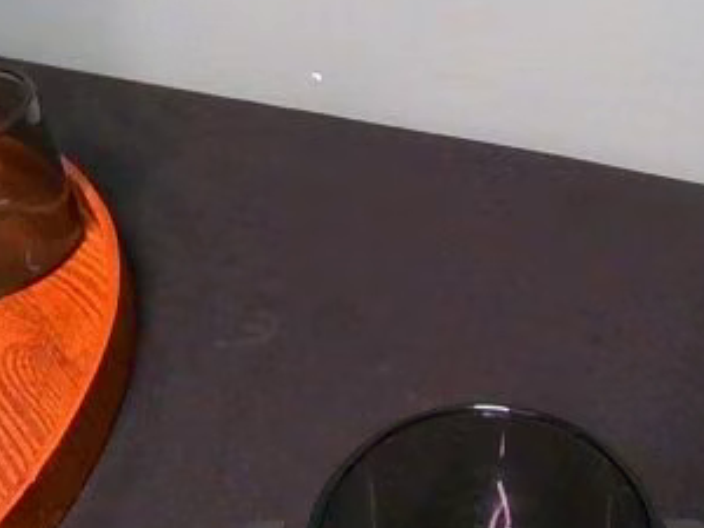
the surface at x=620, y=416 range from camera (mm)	258
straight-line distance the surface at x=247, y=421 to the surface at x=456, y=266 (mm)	93
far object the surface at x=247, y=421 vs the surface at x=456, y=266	surface at x=456, y=266
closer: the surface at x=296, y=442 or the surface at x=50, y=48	surface at x=296, y=442
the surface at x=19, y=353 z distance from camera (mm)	312
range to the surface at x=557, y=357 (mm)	279
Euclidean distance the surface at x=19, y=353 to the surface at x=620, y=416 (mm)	193
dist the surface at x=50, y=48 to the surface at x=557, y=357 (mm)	353
